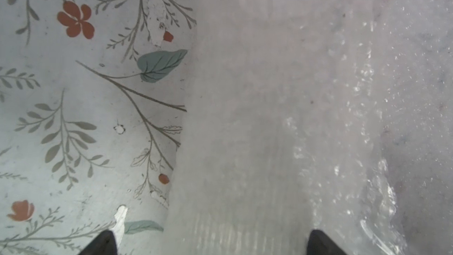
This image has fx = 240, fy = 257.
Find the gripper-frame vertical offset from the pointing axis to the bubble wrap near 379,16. up 6.4 cm
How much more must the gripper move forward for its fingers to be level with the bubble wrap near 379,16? 14.9 cm
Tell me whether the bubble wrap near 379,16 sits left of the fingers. no
